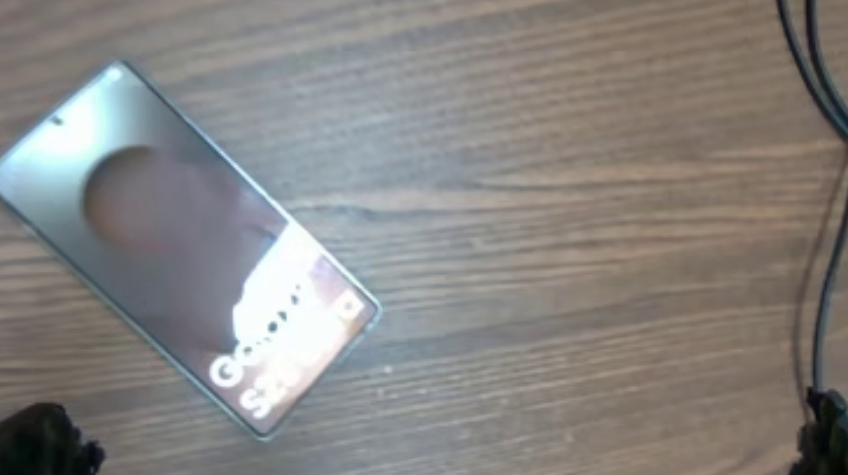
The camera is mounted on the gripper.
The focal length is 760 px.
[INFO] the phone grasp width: 7.9 cm.
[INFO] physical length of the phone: 16.1 cm.
